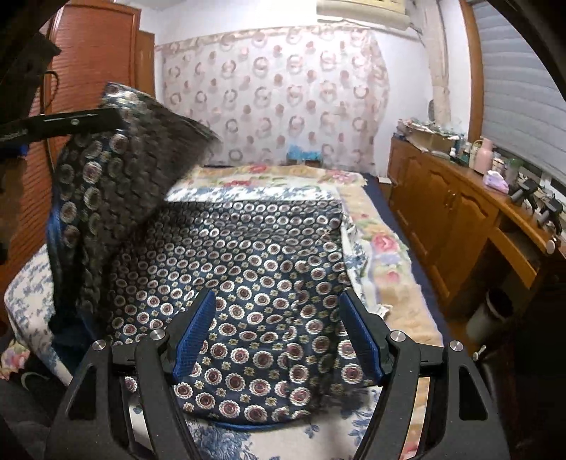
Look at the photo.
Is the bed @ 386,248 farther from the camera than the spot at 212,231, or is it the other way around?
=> The bed @ 386,248.
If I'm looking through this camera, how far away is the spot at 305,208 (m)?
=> 0.334 metres.
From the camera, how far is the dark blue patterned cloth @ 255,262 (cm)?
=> 25.6 centimetres.
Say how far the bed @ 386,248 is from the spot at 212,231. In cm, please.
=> 65.0 centimetres.
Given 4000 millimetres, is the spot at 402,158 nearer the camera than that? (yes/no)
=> Yes.
